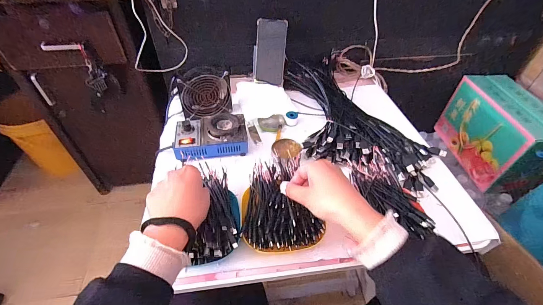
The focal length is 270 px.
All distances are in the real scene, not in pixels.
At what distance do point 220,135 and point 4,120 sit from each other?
0.987 metres

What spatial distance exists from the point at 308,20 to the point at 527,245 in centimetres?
80.3

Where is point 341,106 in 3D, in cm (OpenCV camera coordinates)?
(16.9, -11.1, 66.3)

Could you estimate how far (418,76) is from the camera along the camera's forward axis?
3.458 ft

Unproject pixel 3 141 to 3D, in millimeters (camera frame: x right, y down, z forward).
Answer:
(-1165, -46, 1192)

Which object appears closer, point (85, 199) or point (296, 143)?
point (296, 143)

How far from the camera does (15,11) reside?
611 millimetres

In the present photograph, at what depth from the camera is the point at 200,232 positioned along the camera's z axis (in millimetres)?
397

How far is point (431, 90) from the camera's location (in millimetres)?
1038

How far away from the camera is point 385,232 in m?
0.294

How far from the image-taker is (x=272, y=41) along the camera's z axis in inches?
28.21

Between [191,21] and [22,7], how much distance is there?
0.356 meters

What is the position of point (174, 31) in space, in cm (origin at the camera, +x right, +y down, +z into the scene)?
(-24.9, -31.0, 70.2)

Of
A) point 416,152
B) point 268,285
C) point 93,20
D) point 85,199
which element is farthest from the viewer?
point 85,199

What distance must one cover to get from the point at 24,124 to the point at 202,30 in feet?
2.775

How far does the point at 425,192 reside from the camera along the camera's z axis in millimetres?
523

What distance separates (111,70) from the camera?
0.757 metres

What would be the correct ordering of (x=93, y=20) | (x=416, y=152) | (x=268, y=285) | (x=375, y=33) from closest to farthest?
(x=416, y=152) → (x=93, y=20) → (x=375, y=33) → (x=268, y=285)

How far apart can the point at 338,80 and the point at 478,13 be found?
0.425m

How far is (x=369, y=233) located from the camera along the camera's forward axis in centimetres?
29.8

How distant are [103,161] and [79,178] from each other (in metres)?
0.166

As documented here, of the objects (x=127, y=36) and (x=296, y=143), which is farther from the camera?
(x=127, y=36)

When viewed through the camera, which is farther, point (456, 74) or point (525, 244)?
point (456, 74)
